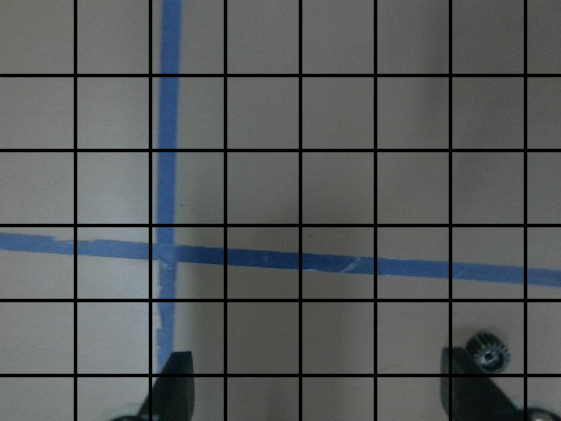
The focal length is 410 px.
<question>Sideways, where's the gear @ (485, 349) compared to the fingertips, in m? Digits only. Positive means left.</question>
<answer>-0.096</answer>
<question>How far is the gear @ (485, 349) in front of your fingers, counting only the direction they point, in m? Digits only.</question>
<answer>0.054</answer>
